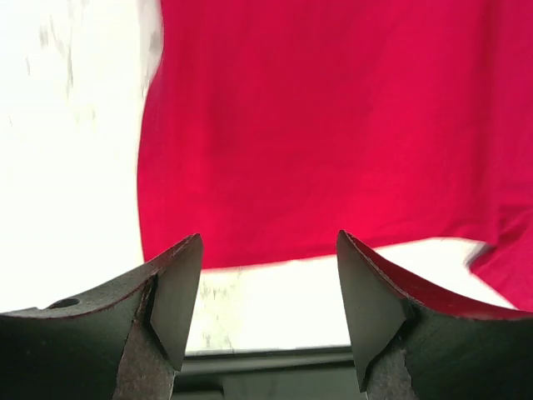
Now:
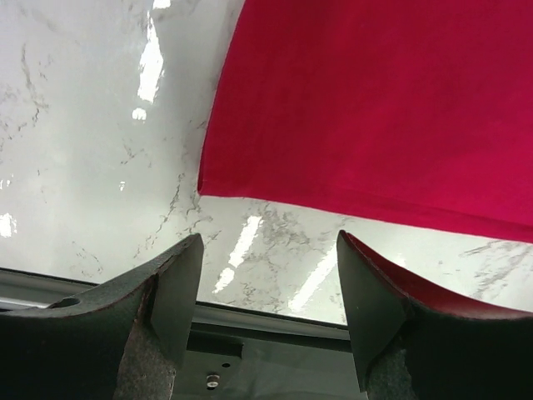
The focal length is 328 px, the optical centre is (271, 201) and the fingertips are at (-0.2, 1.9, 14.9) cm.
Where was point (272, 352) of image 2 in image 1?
[249, 388]
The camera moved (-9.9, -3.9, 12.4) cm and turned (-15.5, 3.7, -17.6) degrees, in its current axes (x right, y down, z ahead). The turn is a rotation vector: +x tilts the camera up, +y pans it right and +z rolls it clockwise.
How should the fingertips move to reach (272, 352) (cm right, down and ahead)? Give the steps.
Match in image 1: (249, 388)
Lens distortion: small
With the camera's turn undone = (249, 388) rotated by (15.5, -3.7, 17.6) degrees = (193, 270)
Disparity in y = 270 − 352 = -82 px
Pixels from centre = 270 − 201 = 69 px
Depth = (focal length × move down − pixels from centre × move ahead) / disparity = (328 × (-3.9) − 69 × 12.4) / (-82) = (-1279.2 − 855.6) / (-82) = -2134.8 / (-82) = 26.0 cm
Right of the camera ≈ 0.1 cm
Down from the camera ≈ 12.2 cm
Offset = (right, down, depth) − fingertips = (0.1, 12.2, 26.0) − (-0.2, 1.9, 14.9) = (0.3, 10.3, 11.1) cm
If I closed now, would that point be between the fingertips? no
